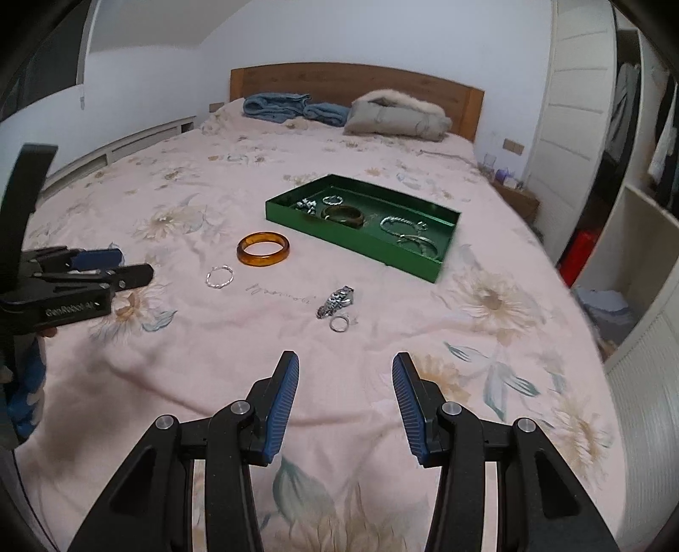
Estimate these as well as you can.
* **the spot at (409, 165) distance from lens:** 0.852 m
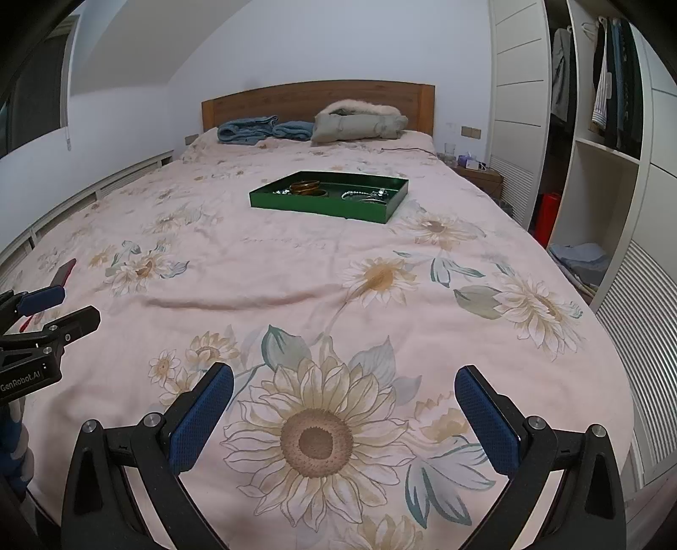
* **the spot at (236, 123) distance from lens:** 1.418 m
